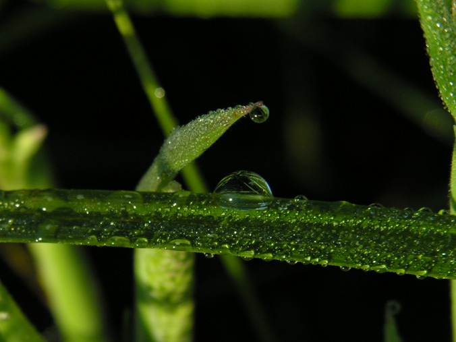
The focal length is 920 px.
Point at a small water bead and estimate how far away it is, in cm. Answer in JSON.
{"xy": [243, 184], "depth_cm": 6.7}
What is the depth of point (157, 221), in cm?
6.1
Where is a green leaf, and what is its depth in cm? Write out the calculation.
Position in the image: (190, 144)
Endpoints: (136, 188), (260, 102)
Size in pixels = √((260 - 136)² + (188 - 102)²) = 151 px
Actual size ≈ 1.0 cm
Depth = focal length · actual size / size in pixels = 920 · 1.0 / 151 = 6.1 cm
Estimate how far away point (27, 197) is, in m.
0.06
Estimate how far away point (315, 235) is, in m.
0.06
